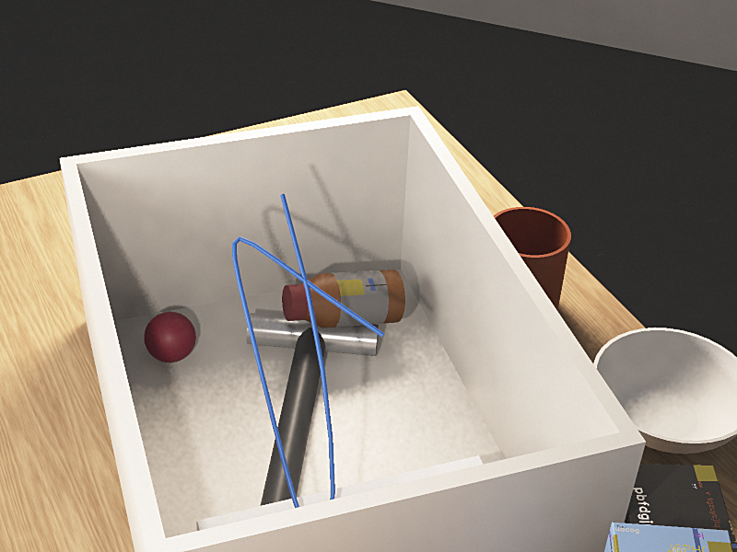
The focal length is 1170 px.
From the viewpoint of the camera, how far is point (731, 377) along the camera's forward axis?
952 millimetres

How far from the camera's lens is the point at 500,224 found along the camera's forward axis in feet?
3.38

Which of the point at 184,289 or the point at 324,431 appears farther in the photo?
the point at 184,289

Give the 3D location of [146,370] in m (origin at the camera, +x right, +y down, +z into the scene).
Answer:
(-0.186, 0.079, 0.973)

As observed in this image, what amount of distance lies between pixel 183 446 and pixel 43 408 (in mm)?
125

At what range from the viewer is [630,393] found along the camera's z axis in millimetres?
968

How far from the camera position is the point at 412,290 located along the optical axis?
1064 millimetres

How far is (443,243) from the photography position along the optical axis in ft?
3.15

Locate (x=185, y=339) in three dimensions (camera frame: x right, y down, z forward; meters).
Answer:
(-0.150, 0.053, 0.959)

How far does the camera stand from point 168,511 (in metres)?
0.86

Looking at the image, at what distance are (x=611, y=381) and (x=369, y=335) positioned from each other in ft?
0.67

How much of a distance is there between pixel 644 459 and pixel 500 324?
0.555ft

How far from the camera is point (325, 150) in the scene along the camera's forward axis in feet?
3.21

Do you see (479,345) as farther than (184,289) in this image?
No

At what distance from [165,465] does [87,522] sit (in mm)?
73

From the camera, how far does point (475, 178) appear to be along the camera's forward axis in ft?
3.98

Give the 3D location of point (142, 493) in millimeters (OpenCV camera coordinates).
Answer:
(-128, 123, 659)

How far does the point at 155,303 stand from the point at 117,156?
15.6 centimetres

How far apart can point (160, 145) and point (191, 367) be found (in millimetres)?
187

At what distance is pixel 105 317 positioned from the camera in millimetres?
773
